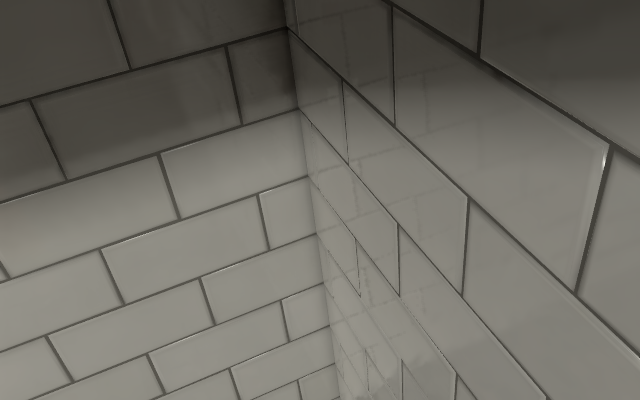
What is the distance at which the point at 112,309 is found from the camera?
780 millimetres

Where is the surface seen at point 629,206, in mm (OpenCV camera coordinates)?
(140, 3, 273)

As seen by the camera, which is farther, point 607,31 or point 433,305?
point 433,305

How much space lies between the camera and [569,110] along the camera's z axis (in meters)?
0.29

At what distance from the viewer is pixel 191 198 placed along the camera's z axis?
73.1cm

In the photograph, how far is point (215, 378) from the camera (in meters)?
0.94

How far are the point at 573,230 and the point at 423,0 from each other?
16.8 centimetres

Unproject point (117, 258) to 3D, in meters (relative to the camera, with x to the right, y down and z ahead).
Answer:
(-0.247, 0.071, 0.736)

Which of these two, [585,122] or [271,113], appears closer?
[585,122]

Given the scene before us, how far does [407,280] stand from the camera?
572 mm

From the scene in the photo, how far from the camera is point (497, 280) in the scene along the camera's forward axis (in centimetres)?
40.9

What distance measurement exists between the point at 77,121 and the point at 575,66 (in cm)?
50.4

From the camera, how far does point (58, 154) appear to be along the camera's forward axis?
0.63 m

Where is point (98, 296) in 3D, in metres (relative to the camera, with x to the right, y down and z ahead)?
(-0.277, 0.121, 0.756)

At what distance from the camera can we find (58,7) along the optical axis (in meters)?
0.55

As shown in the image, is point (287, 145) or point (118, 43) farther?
point (287, 145)

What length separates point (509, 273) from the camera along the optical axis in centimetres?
39.1

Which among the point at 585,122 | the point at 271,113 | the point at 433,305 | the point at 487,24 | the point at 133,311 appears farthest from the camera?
the point at 133,311

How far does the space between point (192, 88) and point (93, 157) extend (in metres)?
0.13

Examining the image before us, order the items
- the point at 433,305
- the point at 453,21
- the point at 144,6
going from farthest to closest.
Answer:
the point at 144,6 → the point at 433,305 → the point at 453,21

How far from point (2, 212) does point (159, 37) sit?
0.25m

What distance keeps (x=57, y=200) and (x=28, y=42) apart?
7.05 inches

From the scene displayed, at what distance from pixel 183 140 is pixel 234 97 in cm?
7.6
